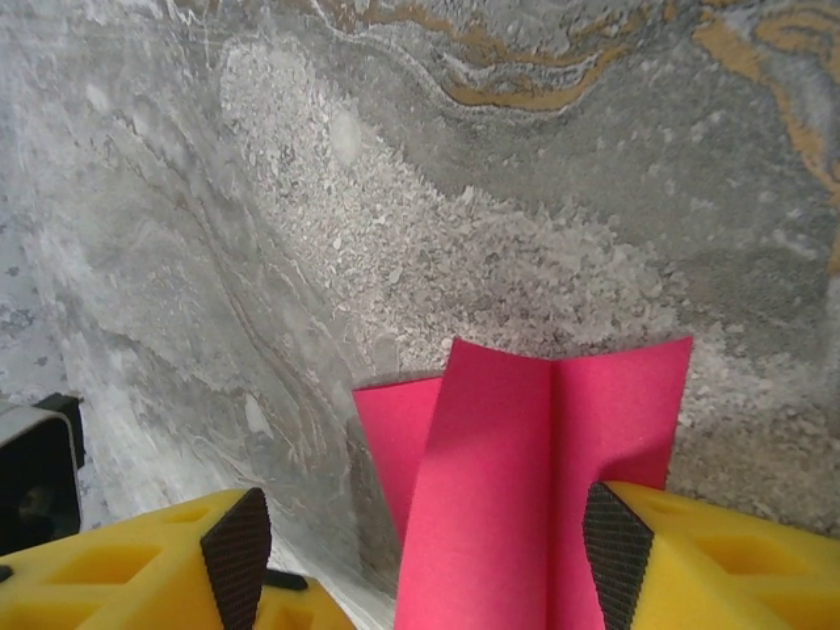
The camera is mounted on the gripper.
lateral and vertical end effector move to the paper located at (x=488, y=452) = 1.2 centimetres to the right / 0.5 centimetres up
